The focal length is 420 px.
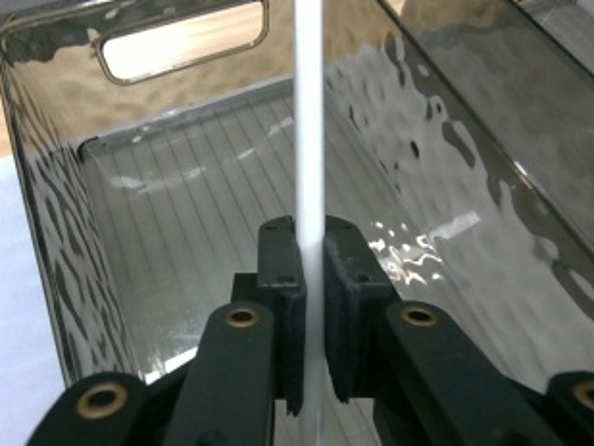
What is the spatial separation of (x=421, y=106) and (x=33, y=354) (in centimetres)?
19.8

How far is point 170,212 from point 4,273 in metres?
0.083

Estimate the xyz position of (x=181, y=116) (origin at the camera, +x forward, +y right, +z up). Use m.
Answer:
(0.235, -0.067, 0.061)

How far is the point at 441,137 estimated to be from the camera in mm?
173

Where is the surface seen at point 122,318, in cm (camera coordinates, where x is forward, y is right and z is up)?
(18.1, -7.8, -4.3)

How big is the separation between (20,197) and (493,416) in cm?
23.2

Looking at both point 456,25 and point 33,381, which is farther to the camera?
point 456,25

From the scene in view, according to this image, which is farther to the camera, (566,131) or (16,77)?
(566,131)

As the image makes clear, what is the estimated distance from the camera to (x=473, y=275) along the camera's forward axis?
0.186 metres

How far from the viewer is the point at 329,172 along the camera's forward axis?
224 mm

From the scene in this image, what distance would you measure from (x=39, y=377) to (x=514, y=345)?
0.200 metres

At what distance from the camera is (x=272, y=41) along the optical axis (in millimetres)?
227

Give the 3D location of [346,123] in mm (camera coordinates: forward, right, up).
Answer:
(237, 28, 56)

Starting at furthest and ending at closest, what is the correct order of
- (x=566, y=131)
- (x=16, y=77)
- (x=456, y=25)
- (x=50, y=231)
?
1. (x=456, y=25)
2. (x=566, y=131)
3. (x=16, y=77)
4. (x=50, y=231)

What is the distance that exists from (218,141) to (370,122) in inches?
3.25

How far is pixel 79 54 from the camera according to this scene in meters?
0.182

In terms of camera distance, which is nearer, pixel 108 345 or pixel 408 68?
pixel 108 345

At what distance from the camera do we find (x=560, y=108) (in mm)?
179

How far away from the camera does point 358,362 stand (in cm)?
7.9

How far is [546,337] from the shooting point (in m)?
0.160

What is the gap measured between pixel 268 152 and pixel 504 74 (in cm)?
12.0

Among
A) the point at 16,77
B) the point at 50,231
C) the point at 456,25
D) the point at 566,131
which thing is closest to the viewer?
the point at 50,231

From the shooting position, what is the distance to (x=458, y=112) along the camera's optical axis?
159 mm
